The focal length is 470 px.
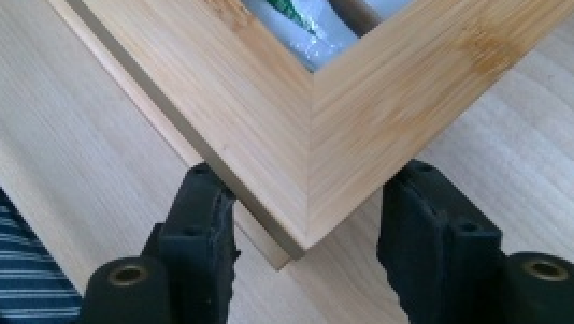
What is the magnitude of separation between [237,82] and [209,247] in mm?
34

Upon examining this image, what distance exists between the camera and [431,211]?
3.13 inches

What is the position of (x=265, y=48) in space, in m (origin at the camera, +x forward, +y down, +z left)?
(0.093, -0.023, 0.004)

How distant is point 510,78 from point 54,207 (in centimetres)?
23.1

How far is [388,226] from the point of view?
9.7 cm

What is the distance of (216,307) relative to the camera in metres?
0.076

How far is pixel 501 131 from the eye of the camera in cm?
22.4

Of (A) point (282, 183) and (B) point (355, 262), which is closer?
(A) point (282, 183)

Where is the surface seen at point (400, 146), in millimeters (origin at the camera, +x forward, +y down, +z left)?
(91, -3, -22)

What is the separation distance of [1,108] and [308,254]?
0.574 ft

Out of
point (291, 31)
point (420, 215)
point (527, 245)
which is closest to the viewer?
point (420, 215)

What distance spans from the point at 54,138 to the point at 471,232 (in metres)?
0.218

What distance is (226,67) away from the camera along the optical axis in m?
0.091

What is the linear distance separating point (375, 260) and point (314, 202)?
140mm

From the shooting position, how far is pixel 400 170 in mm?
95

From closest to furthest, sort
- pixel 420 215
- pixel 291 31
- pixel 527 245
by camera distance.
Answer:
pixel 420 215 < pixel 291 31 < pixel 527 245

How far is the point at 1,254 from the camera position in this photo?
253mm

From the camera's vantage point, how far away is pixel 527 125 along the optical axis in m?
0.224

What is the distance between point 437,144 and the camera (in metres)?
0.224

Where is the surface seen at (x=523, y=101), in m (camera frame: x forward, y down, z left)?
(0.226, -0.029, -0.113)

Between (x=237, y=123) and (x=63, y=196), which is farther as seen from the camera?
(x=63, y=196)

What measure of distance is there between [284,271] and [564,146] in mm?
143

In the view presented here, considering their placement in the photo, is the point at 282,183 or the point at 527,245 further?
the point at 527,245
